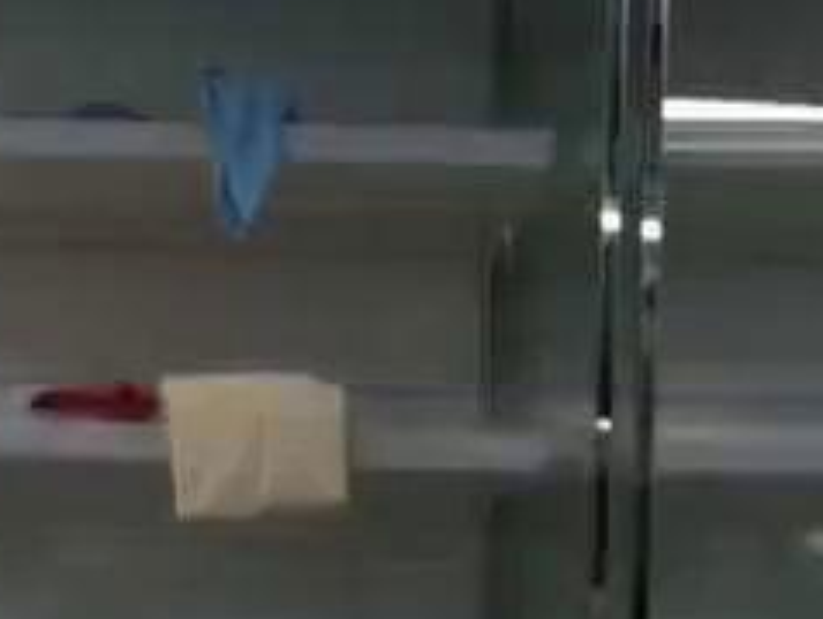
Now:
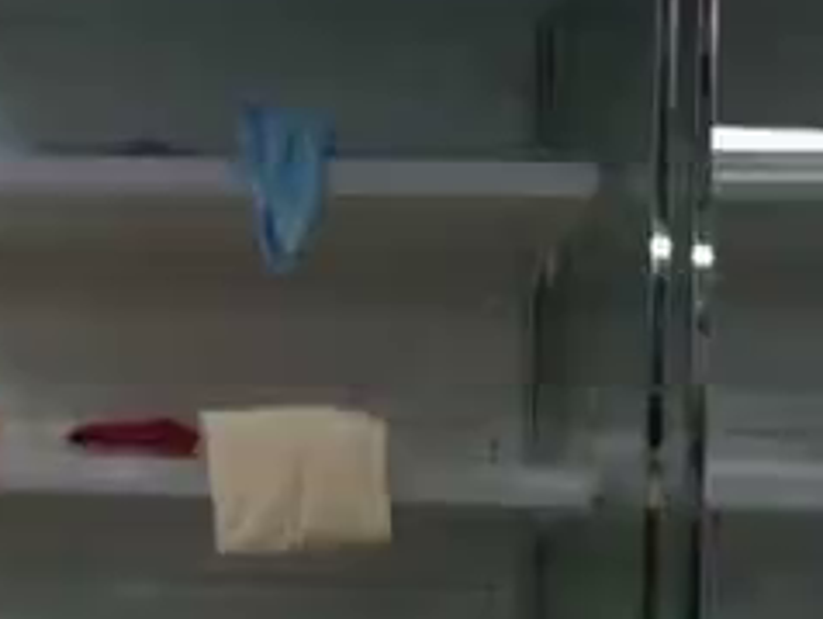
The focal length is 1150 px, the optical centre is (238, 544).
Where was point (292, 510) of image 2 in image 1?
[251, 476]
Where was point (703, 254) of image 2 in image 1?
[652, 226]
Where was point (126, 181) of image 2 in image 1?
[84, 146]
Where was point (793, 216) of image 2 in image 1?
[744, 185]
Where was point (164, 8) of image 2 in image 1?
out of view
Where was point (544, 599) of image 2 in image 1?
[500, 564]
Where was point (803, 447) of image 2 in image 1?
[754, 414]
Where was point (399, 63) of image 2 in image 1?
[359, 29]
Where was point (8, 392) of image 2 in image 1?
out of view
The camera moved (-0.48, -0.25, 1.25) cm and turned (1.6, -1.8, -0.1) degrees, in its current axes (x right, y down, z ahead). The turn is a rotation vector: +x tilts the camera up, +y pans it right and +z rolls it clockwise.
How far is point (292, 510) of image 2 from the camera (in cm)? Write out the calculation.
Same point in image 1: (251, 476)
Lens distortion: small
Without the rotation = (251, 476) rotated by (-1.6, 1.8, 0.1) degrees = (287, 508)
Parallax in x = 287 − 292 = -5 px, too small to triangulate
Depth by eye ≈ 124.2 cm
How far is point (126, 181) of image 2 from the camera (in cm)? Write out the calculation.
Same point in image 1: (84, 146)
Lens distortion: small
Without the rotation = (84, 146) rotated by (-1.6, 1.8, 0.1) degrees = (123, 183)
Parallax in x = 123 − 126 = -3 px, too small to triangulate
Depth by eye ≈ 129.5 cm
